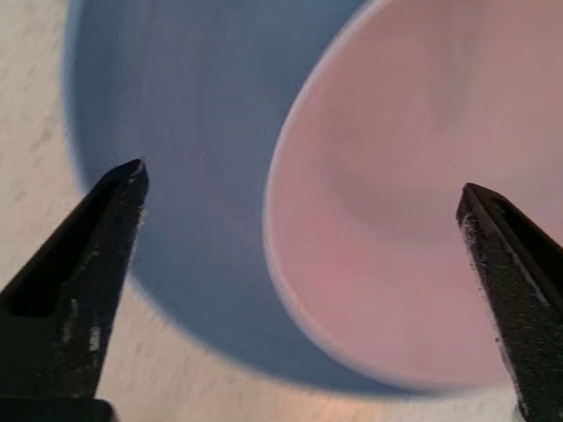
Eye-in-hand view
I wonder if the pink bowl at x=485, y=121 is further away from the camera than the plate at x=185, y=83. True or false?
True.

Camera-to-point at x=441, y=195 range?
0.185 m.

Of the point at x=470, y=128 and the point at x=316, y=61, which lies nearer to the camera?
The point at x=316, y=61.

Is it the case that the point at x=363, y=82 is closer to the camera than the point at x=203, y=4? True or false?
False.

What distance is there between the point at x=203, y=4 and the point at x=470, y=128?
0.103 m.

What distance is there between the plate at x=185, y=83 and the pink bowl at x=485, y=121?
0.107 m.

Say how far the point at x=558, y=60 is from the point at x=316, y=61.
0.086 m.

What is the depth value of the point at x=558, y=60?
0.165 m.

